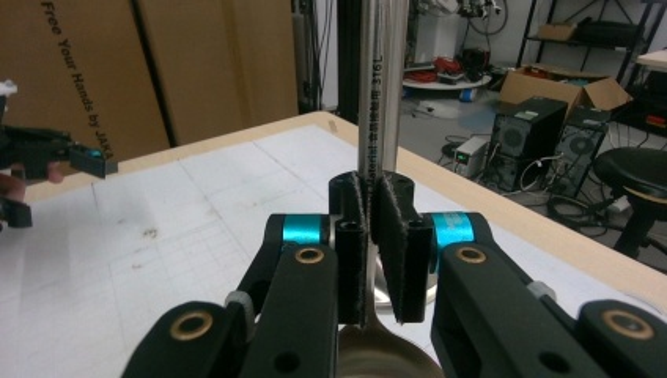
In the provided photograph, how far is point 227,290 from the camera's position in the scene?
32.6 cm

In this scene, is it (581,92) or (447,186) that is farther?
(581,92)

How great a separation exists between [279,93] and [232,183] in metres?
1.612

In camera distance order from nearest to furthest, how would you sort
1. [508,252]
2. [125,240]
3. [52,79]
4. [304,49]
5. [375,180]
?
[375,180] → [508,252] → [125,240] → [52,79] → [304,49]

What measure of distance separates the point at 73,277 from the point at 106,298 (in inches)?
2.19

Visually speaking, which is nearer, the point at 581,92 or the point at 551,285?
the point at 551,285

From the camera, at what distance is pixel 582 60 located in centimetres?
269.5

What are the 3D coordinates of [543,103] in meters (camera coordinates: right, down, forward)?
(1.035, -0.419, 1.672)

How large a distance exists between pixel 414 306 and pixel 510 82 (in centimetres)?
289.1

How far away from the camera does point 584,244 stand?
1.296ft

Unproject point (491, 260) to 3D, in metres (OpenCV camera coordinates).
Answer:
(0.031, 0.014, 0.066)

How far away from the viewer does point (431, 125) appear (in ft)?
8.138

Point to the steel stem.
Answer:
[381, 77]

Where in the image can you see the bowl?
[386,355]

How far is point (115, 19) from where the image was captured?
1.505m

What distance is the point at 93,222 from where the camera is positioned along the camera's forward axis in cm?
42.3

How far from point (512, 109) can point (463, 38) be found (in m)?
2.149

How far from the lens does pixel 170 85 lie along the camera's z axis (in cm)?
167.3

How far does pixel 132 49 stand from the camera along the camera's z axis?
1587 mm
